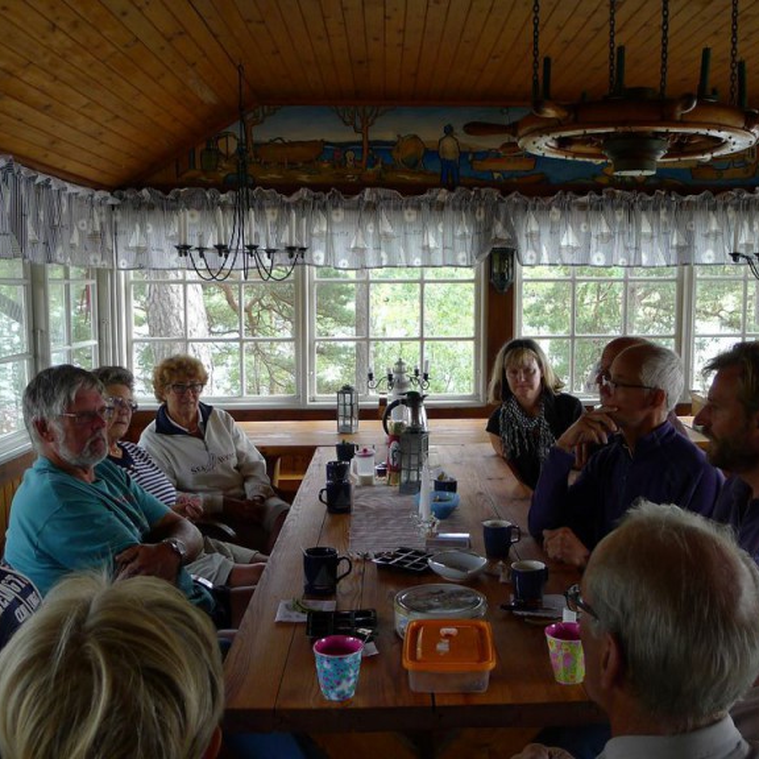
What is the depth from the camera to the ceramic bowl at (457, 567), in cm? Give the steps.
Edge pixels: (428, 559), (483, 572)
Real span parallel to the image plane ≈ 13.6 cm
Apparent span = √((483 - 428)² + (572 - 559)²) = 57 px
Focal length ≈ 860 px
Depth = focal length · real span / apparent span = 860 · 13.6 / 57 = 205.2 cm
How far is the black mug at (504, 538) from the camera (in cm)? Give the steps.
Edge pixels: (499, 518), (499, 561)
Real span parallel to the image plane ≈ 10.8 cm
Apparent span = 561 - 518 = 43 px
Depth = focal length · real span / apparent span = 860 · 10.8 / 43 = 216.0 cm
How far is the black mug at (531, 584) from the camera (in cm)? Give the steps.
Edge pixels: (528, 559), (528, 609)
Real span parallel to the image plane ≈ 10.9 cm
Apparent span = 609 - 559 = 50 px
Depth = focal length · real span / apparent span = 860 · 10.9 / 50 = 187.5 cm
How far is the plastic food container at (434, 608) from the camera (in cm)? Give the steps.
Edge pixels: (393, 616), (484, 595)
Real span parallel to the image plane ≈ 19.7 cm
Apparent span = √((484 - 393)² + (616 - 595)²) = 93 px
Depth = focal length · real span / apparent span = 860 · 19.7 / 93 = 182.2 cm
